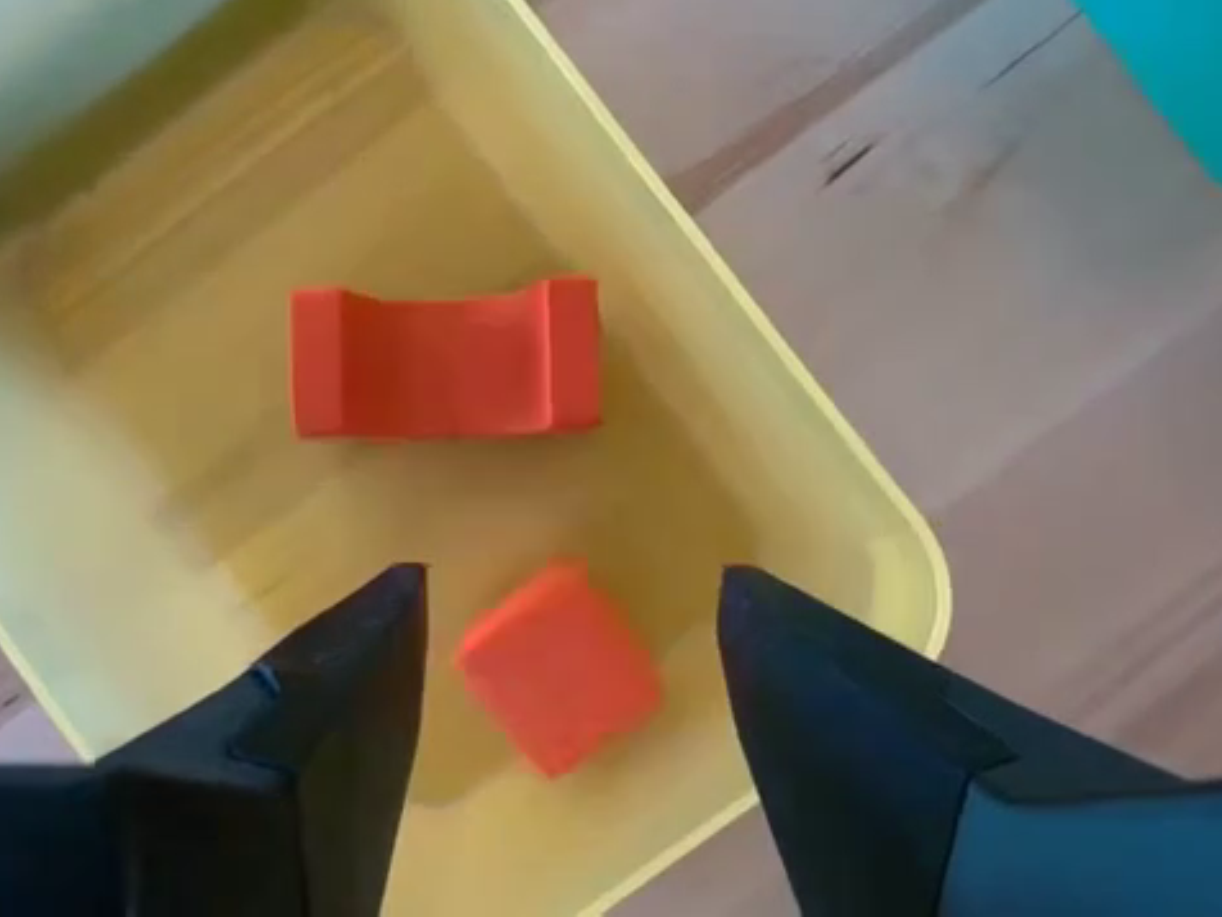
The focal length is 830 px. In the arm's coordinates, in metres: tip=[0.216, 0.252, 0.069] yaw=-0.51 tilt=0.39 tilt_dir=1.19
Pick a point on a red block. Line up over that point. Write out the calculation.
Red block: at (412, 368)
Spot straight below the gripper: (576, 560)
Offset right in the image ≈ -0.033 m
Offset up in the image ≈ 0.041 m
Image right, in the arm's axes = (cos(yaw), sin(yaw)) = (cos(-0.51), sin(-0.51)) = (0.873, -0.488)
Image up, in the arm's axes = (-sin(yaw), cos(yaw)) = (0.488, 0.873)
Move = offset right × image right + offset up × image up = -0.033 × (0.873, -0.488) + 0.041 × (0.488, 0.873) = (-0.009, 0.052) m
New position = tip + move = (0.216, 0.252) + (-0.009, 0.052) = (0.207, 0.304) m
Length of the move = √((-0.009)² + 0.052²) = 0.053 m
Lined up to begin with (within 0.02 m)? 0.053 ≥ 0.02, so no
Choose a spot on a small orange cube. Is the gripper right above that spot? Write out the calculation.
Small orange cube: at (553, 661)
Spot straight below the gripper: (576, 560)
Offset right in the image ≈ -0.005 m
Offset up in the image ≈ -0.019 m
Image right, in the arm's axes = (cos(yaw), sin(yaw)) = (cos(-0.51), sin(-0.51)) = (0.873, -0.488)
Image up, in the arm's axes = (-sin(yaw), cos(yaw)) = (0.488, 0.873)
Move = offset right × image right + offset up × image up = -0.005 × (0.873, -0.488) + (-0.019) × (0.488, 0.873) = (-0.014, -0.014) m
New position = tip + move = (0.216, 0.252) + (-0.014, -0.014) = (0.202, 0.238) m
Length of the move = √((-0.014)² + (-0.014)²) = 0.01980 m
Lined up (within 0.02 m)? 0.01980 < 0.02, so yes
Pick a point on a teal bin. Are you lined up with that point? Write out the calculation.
Teal bin: at (1220, 52)
Spot straight below the gripper: (576, 560)
Offset right in the image ≈ 0.129 m
Offset up in the image ≈ 0.102 m
Image right, in the arm's axes = (cos(yaw), sin(yaw)) = (cos(-0.51), sin(-0.51)) = (0.873, -0.488)
Image up, in the arm's axes = (-sin(yaw), cos(yaw)) = (0.488, 0.873)
Move = offset right × image right + offset up × image up = 0.129 × (0.873, -0.488) + 0.102 × (0.488, 0.873) = (0.162, 0.026) m
New position = tip + move = (0.216, 0.252) + (0.162, 0.026) = (0.378, 0.278) m
Length of the move = √(0.162² + 0.026²) = 0.164 m
Lined up (within 0.02 m)? 0.164 ≥ 0.02, so no
